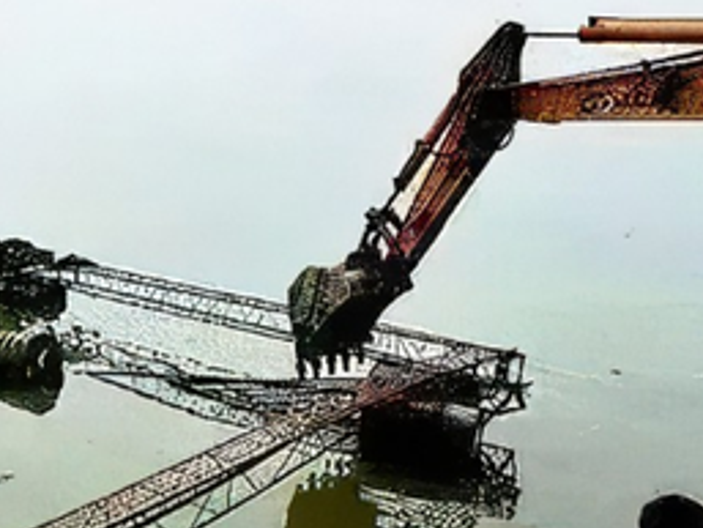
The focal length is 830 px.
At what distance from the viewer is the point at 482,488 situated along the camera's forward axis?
15.8 meters

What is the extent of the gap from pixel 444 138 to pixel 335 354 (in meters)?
4.36

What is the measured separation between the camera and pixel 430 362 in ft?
55.9

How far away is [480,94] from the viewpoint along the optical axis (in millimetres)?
13104

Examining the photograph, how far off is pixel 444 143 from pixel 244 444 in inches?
224

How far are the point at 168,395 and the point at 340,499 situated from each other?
21.4 ft

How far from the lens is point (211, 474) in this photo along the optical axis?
11.2m

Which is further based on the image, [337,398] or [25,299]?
[25,299]

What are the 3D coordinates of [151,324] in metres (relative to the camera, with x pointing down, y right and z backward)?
(1.99, -6.50, -26.10)

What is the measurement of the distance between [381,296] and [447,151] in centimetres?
273

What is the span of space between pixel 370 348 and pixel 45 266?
1256 centimetres

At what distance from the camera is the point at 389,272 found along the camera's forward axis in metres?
14.6

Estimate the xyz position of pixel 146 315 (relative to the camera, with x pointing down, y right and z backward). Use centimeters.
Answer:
(177, -689, -2693)

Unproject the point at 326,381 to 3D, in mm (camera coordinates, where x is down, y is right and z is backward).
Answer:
(2640, -613, -18257)

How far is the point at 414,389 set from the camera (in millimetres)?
15487

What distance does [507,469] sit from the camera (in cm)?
1688

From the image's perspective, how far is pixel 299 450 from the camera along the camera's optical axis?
628 inches

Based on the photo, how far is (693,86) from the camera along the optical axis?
1079 cm

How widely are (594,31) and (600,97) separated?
3.67 feet
